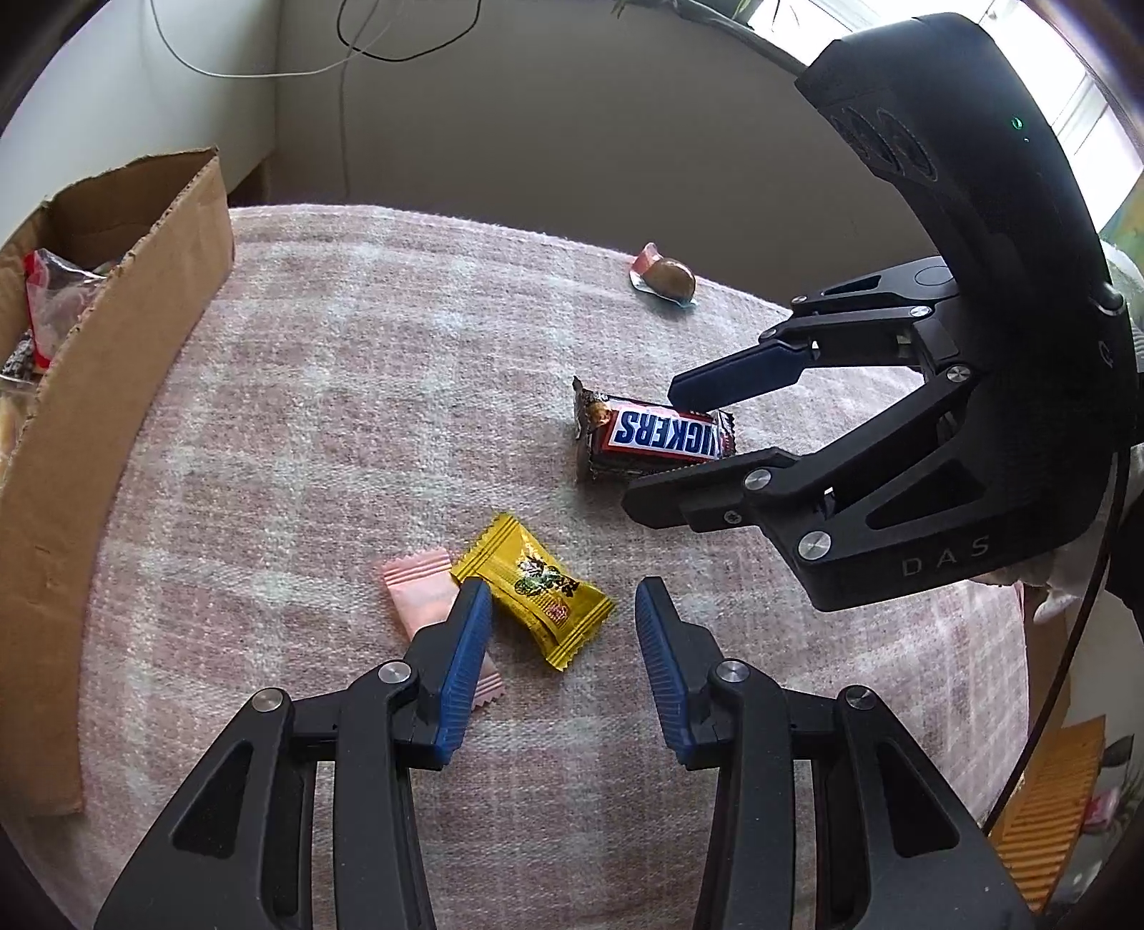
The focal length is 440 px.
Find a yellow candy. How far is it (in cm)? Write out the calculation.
Location: (562, 608)
Endpoints: (476, 543), (589, 639)
Size in the image = √((589 − 476)² + (639 − 543)²) = 148 px
Physical size ≈ 4.5 cm
Depth = focal length × physical size / size in the image = 440 × 4.5 / 148 = 13.4 cm
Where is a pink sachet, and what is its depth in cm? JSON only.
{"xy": [422, 589], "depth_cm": 12.2}
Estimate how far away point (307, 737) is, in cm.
6.1
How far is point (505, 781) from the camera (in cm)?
10.4
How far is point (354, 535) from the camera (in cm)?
12.5
